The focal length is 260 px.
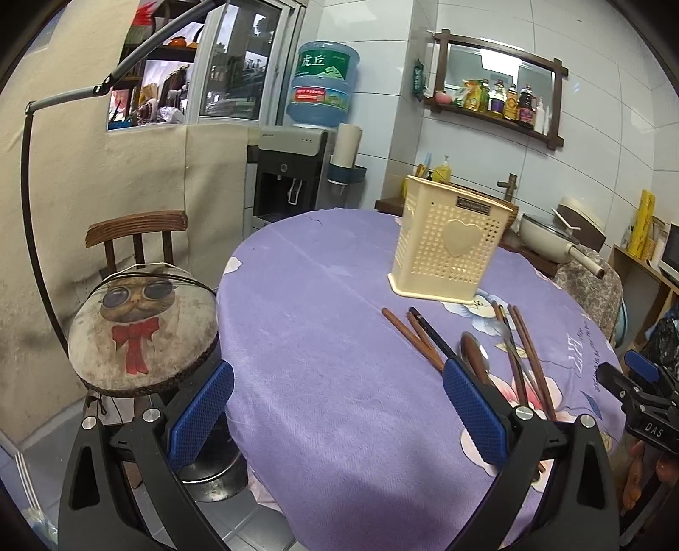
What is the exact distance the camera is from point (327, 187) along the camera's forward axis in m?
0.973

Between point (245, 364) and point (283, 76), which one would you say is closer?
point (245, 364)

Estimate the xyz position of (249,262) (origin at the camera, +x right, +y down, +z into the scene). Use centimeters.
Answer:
(-13.1, -3.4, 36.3)

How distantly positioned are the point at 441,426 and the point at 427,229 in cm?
22.4

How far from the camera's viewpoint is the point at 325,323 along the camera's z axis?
272mm

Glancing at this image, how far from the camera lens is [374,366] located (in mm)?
227

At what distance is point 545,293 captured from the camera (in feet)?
1.478

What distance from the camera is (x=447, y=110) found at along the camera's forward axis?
109.4cm

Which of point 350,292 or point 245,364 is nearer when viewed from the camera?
point 245,364

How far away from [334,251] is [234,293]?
0.204 metres

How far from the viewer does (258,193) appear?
3.457 feet

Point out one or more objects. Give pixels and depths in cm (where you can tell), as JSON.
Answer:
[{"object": "chopsticks", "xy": [413, 338], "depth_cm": 26.4}, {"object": "water dispenser", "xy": [292, 169]}, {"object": "cat cushion", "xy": [139, 322], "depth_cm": 34.5}]

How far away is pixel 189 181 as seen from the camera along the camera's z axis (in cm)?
78.4

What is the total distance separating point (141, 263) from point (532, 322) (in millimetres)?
757

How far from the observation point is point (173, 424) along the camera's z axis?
0.060 meters

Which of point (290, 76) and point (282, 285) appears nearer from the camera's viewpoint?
point (282, 285)

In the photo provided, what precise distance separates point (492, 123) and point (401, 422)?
1477 mm

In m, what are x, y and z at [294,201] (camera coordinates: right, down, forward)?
(-0.179, -0.339, 1.002)
